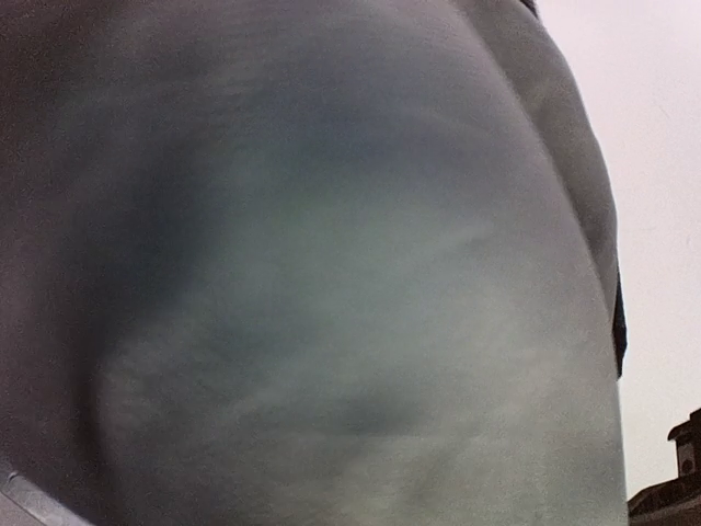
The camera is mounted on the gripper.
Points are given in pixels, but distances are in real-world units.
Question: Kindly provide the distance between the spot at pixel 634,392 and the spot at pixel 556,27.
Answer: Roughly 21.2 inches.

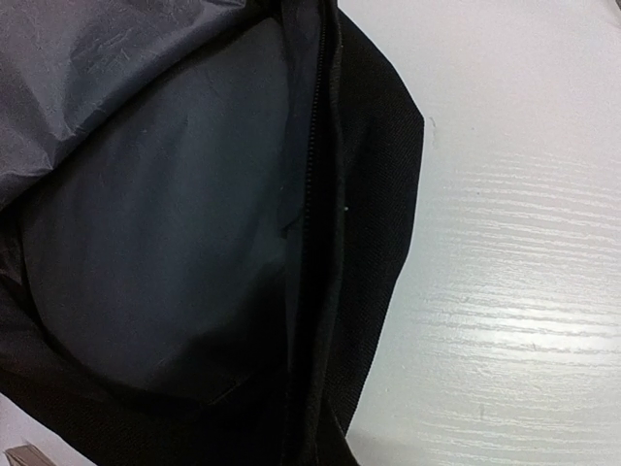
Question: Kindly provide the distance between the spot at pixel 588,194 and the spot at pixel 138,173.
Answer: Roughly 9.1 inches.

